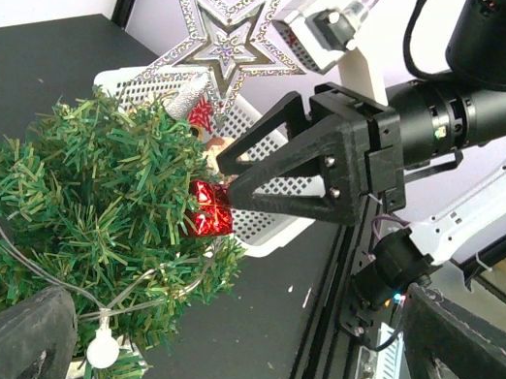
Prompt: Would a right-to-left scan of this photo reach the silver star topper before the white bulb?
Response: yes

Prompt: When a scanner sweeps this picture from top to bottom, does it reach the ornament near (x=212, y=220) earlier than the white bulb?
Response: yes

Prompt: If you numbered the silver star topper and the white bulb from right to left, which would get number 1: the white bulb or the silver star topper?
Response: the silver star topper

